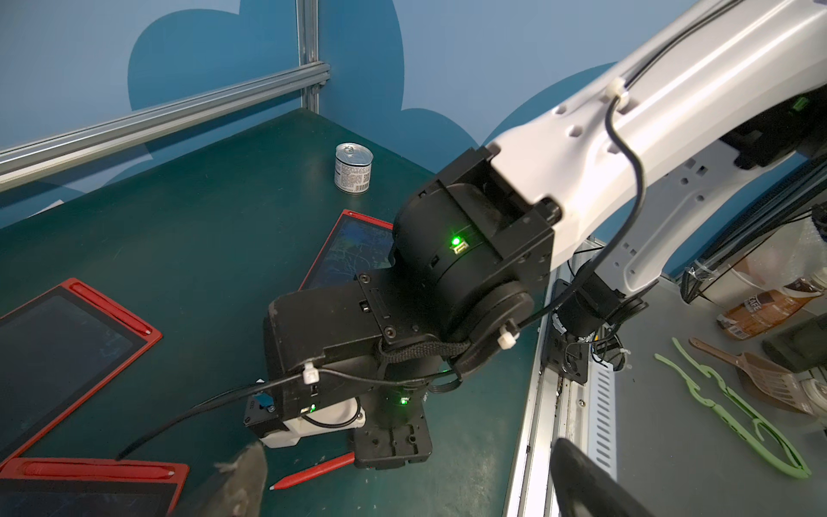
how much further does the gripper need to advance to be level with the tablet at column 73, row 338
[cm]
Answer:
19.3
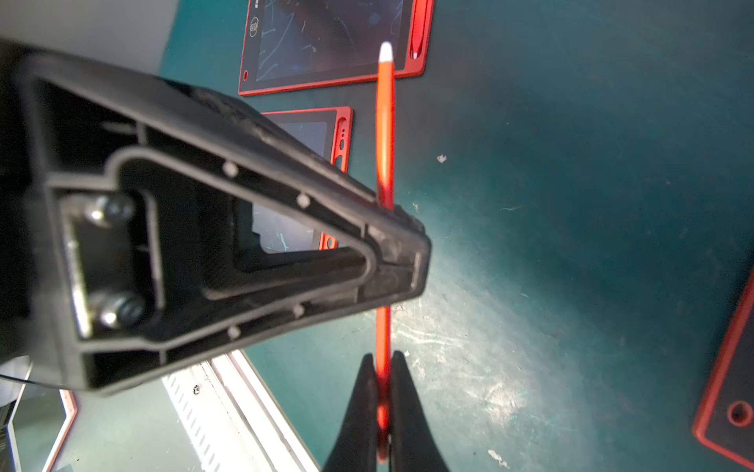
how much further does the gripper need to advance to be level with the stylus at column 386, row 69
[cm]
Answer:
2.9
